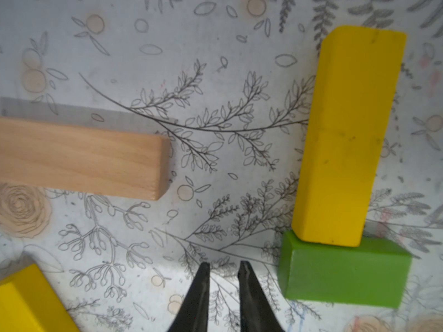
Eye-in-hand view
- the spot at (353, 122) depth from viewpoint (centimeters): 8
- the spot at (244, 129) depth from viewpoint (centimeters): 10
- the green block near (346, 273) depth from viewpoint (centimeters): 9
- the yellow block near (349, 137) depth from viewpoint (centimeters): 8
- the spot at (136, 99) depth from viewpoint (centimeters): 10
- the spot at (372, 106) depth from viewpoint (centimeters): 8
